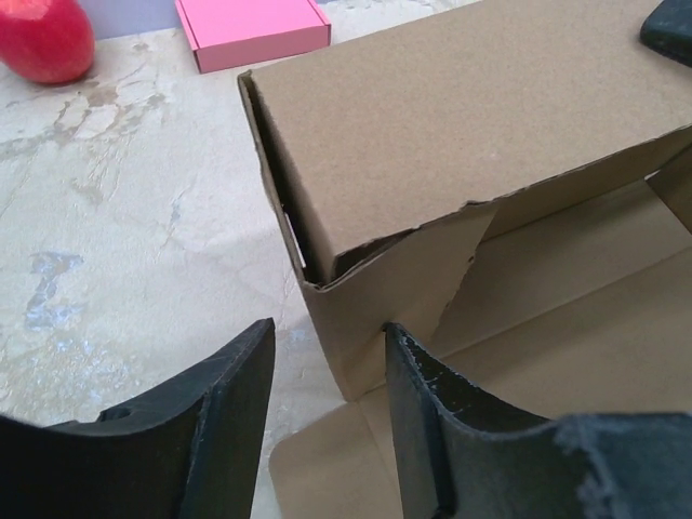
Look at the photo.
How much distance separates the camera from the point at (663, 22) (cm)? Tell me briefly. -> From the lens, the point at (663, 22) is about 10.1 cm away.
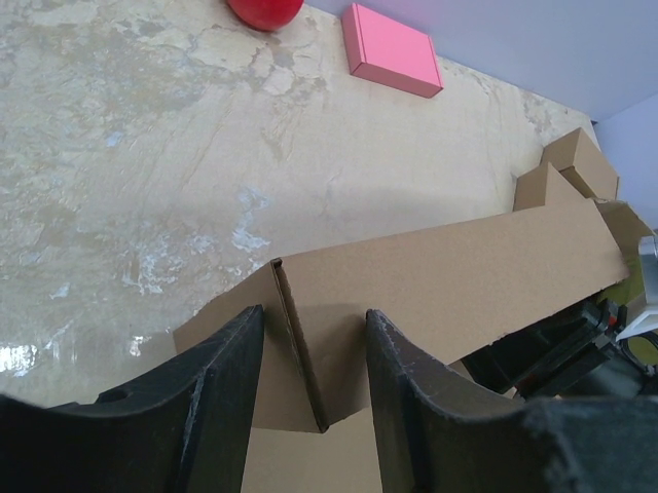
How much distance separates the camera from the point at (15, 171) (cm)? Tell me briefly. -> From the lens, the point at (15, 171) is about 25.8 cm away.
